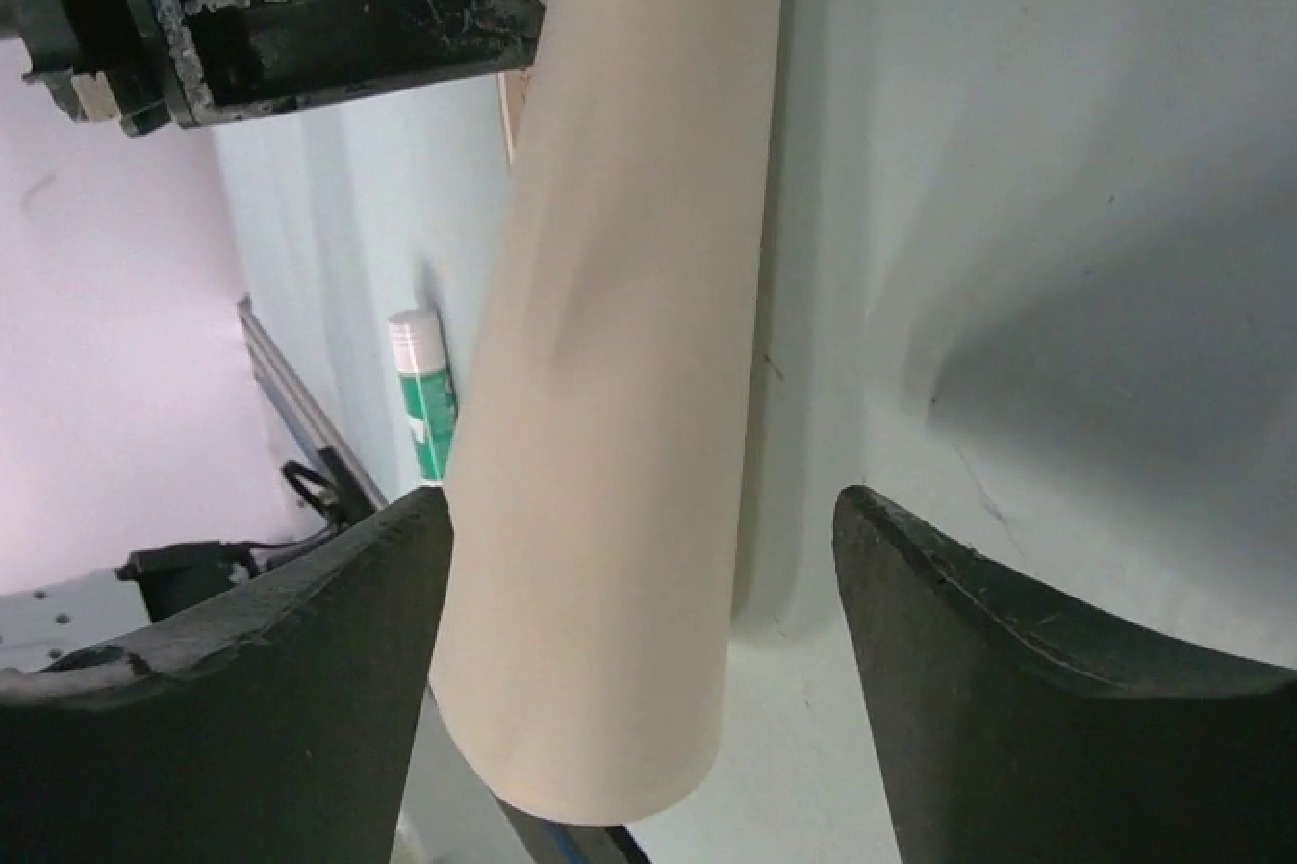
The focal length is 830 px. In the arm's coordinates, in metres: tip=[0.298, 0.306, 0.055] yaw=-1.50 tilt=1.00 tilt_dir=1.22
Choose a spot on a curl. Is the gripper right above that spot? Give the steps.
Curl: at (628, 424)
Spot straight below the gripper: (818, 424)
Offset right in the picture: about -0.014 m
Offset up in the picture: about 0.007 m
Picture right, in the arm's axes = (cos(yaw), sin(yaw)) = (cos(-1.50), sin(-1.50)) = (0.071, -0.997)
Picture up, in the arm's axes = (-sin(yaw), cos(yaw)) = (0.997, 0.071)
Move = offset right * picture right + offset up * picture up = -0.014 * (0.071, -0.997) + 0.007 * (0.997, 0.071) = (0.006, 0.014) m
Goal = tip + move = (0.298, 0.306) + (0.006, 0.014) = (0.304, 0.320) m
Length of the move = sqrt(0.006^2 + 0.014^2) = 0.015 m
Lined up (within 0.02 m)? 0.015 < 0.02, so yes
